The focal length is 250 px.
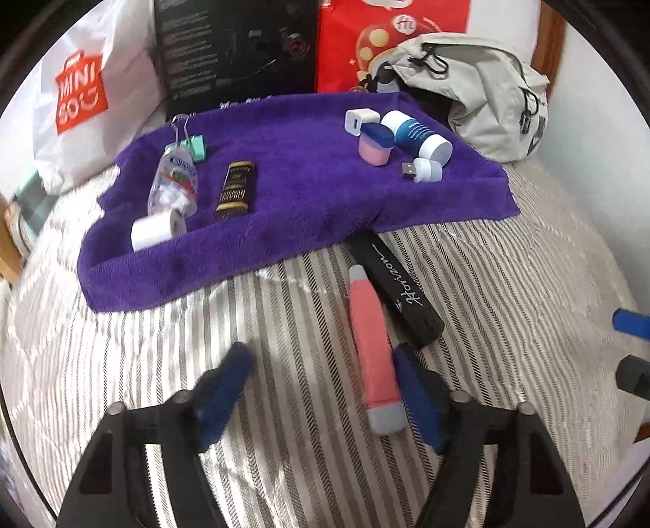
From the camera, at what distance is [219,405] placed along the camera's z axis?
7.5 centimetres

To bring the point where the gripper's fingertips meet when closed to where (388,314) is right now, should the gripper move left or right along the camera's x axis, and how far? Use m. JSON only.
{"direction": "right", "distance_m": 0.038}

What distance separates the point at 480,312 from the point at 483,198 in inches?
3.82

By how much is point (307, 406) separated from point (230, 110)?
29.4 centimetres

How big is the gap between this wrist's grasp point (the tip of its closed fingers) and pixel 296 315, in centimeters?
2.1

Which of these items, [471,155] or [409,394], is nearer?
[409,394]

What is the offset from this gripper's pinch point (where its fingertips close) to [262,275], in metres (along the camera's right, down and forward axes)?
(-0.035, -0.039, 0.016)

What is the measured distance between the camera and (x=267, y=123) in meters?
0.243

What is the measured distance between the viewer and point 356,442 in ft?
0.325

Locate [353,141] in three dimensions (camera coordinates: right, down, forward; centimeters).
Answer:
(3.4, -14.9, 23.3)

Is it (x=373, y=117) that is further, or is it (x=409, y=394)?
(x=373, y=117)

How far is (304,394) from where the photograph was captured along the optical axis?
112 millimetres

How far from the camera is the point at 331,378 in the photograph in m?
0.116

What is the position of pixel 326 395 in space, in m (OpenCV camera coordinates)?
(0.003, 0.055, 0.112)

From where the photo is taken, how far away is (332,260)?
153 mm

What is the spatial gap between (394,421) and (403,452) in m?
0.019

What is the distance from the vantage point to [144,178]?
175 mm

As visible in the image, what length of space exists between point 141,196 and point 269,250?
0.140 meters

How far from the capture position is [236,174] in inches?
7.01

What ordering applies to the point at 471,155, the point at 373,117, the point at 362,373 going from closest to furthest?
1. the point at 362,373
2. the point at 471,155
3. the point at 373,117

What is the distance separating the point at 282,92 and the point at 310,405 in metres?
0.363

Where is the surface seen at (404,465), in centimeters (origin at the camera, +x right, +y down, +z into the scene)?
(4.0, 8.9, 9.1)

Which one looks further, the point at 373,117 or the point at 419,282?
the point at 373,117

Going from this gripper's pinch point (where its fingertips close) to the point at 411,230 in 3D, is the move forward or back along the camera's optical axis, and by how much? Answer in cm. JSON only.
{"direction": "forward", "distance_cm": 3.9}

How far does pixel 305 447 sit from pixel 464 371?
0.094 m

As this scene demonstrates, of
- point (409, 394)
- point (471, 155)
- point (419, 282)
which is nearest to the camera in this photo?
point (409, 394)

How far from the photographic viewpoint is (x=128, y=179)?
0.157 metres
